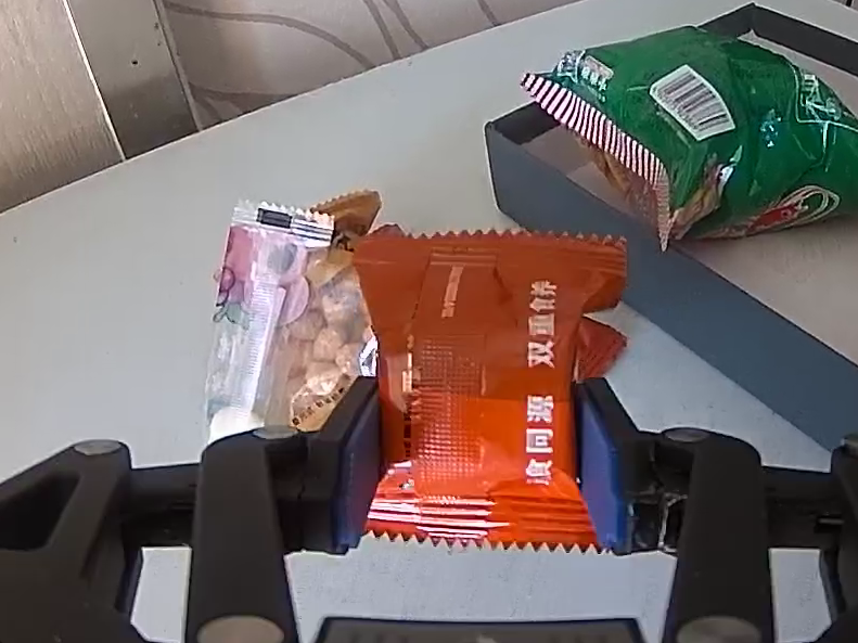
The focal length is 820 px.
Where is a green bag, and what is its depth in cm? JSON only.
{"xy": [709, 131], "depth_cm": 24.7}
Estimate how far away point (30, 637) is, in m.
0.055
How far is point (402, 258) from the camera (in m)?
0.160
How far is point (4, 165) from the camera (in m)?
0.456
